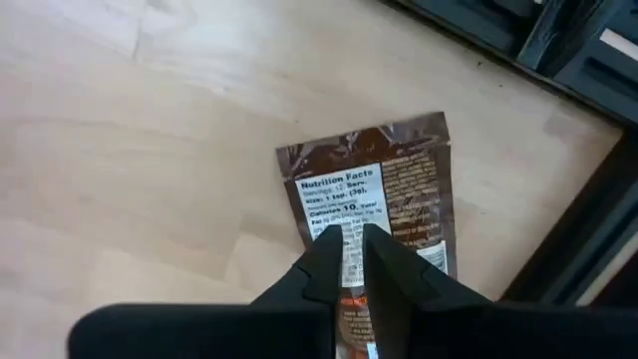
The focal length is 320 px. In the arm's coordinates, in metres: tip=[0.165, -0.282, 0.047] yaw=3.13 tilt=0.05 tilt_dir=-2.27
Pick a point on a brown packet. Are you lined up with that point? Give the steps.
Brown packet: pixel (366, 176)
Going straight down, the gripper lands at: (338, 186)
Gap right in the image ≈ 0.014 m
Gap up in the image ≈ 0.005 m
Image right, in the arm's axes = (cos(yaw), sin(yaw)) = (cos(3.13), sin(3.13)) = (-1.000, 0.012)
Image up, in the arm's axes = (-sin(yaw), cos(yaw)) = (-0.012, -1.000)
Move = gap right × image right + gap up × image up = 0.014 × (-1.000, 0.012) + 0.005 × (-0.012, -1.000) = (-0.014, -0.005) m
Goal = tip + move = (0.165, -0.282) + (-0.014, -0.005) = (0.151, -0.287) m
Distance to move = √((-0.014)² + (-0.005)²) = 0.015 m
Lined up (within 0.02 m)? 0.015 < 0.02, so yes
